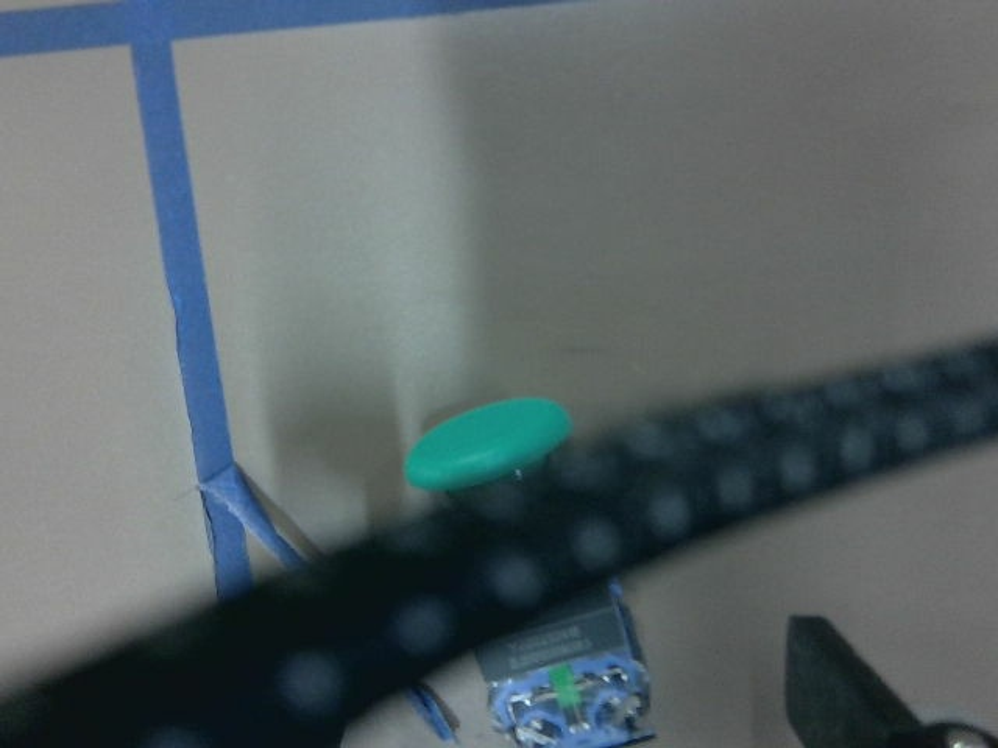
> The green cap at (493, 440) — real length?
(A) 0.019 m
(B) 0.038 m
(C) 0.027 m
(B)
